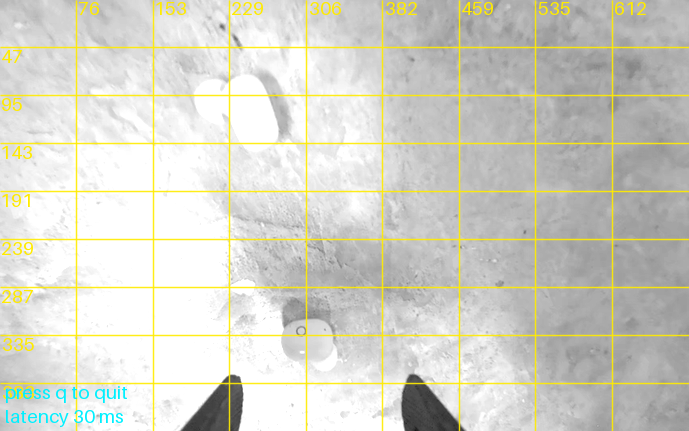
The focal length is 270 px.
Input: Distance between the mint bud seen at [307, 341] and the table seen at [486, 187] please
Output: Around 99 mm.
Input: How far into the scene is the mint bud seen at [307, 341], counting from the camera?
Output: Around 114 mm.
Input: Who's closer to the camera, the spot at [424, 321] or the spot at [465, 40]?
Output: The spot at [465, 40].
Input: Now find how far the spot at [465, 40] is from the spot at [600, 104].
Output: Around 66 mm.
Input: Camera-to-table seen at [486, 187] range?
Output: Around 122 mm.
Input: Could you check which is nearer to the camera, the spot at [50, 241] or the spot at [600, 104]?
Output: The spot at [50, 241].
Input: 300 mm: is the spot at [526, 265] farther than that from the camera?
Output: No.
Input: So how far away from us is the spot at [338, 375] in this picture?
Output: Around 127 mm.
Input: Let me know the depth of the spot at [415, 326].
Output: Around 130 mm.
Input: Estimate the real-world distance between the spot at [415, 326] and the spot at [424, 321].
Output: Around 5 mm.
